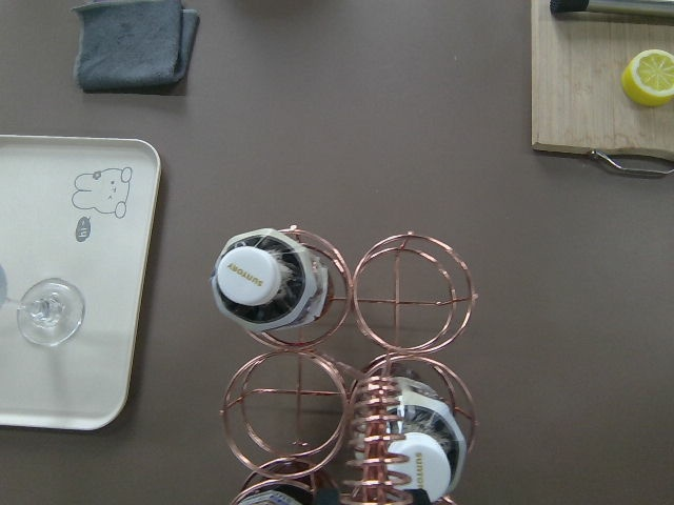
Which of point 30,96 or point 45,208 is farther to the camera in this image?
point 30,96

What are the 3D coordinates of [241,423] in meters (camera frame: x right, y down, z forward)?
(-0.094, 0.165, 0.480)

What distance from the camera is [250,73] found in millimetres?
578

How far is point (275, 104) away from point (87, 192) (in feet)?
0.76

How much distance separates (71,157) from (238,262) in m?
0.37

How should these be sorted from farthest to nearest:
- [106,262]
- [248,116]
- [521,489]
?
[248,116]
[106,262]
[521,489]

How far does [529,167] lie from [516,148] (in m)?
0.03

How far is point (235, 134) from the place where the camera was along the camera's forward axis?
0.56 metres

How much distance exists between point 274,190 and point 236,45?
0.635 feet

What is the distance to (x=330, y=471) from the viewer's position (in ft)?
1.53

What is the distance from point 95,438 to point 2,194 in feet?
0.95

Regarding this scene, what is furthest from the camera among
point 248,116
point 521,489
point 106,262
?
point 248,116

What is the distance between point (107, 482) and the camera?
1.540 feet

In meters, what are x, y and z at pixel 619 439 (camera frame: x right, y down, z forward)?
(0.270, 0.177, 0.468)

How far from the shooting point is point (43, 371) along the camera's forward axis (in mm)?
496

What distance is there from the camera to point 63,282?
1.703 feet

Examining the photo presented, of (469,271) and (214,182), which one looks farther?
(214,182)

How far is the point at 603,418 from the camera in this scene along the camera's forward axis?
0.47 meters

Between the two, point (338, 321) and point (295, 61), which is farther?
point (295, 61)

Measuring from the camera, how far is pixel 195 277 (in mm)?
518

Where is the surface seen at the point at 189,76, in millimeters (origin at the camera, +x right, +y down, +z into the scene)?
(-175, -212, 578)

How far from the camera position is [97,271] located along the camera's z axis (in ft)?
1.71

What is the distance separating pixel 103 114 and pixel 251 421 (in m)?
0.39
